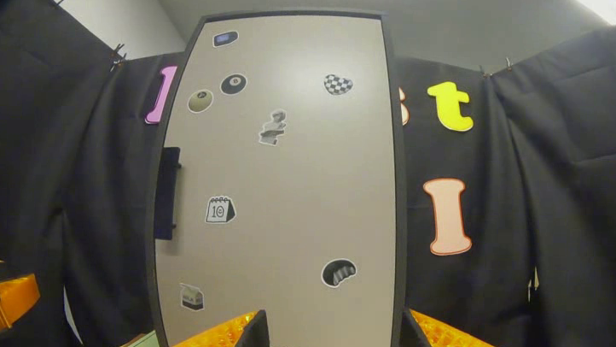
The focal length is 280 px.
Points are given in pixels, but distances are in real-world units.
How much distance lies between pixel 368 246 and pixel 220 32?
51.1 centimetres

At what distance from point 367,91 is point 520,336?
1001mm

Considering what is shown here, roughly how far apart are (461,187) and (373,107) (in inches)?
27.23

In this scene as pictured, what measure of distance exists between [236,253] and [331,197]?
0.516 feet

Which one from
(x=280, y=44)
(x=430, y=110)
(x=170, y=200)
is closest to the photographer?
(x=170, y=200)

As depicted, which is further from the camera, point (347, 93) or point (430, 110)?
point (430, 110)

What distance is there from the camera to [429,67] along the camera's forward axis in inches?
40.71

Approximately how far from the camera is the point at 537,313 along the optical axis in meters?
0.537

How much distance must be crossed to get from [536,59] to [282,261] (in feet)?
4.029

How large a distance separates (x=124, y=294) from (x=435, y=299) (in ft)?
3.795

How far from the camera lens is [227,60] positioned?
431 mm

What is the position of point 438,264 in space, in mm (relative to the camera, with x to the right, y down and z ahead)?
(466, 363, 842)

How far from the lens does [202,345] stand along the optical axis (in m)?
0.090

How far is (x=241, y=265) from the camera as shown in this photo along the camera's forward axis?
35.0 centimetres

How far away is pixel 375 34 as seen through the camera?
0.430 m

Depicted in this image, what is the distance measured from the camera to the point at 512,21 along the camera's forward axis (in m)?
1.470

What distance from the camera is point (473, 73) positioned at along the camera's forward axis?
3.313ft

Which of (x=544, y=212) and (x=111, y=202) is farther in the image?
(x=111, y=202)

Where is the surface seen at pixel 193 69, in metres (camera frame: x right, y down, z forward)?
(-0.209, -0.215, 0.431)

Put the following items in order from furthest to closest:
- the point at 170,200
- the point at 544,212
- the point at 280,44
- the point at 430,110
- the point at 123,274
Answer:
the point at 430,110, the point at 123,274, the point at 544,212, the point at 280,44, the point at 170,200

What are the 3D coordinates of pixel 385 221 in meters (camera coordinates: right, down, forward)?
(0.102, 0.072, 0.346)

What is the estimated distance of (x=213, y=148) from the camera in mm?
389

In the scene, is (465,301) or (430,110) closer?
(465,301)
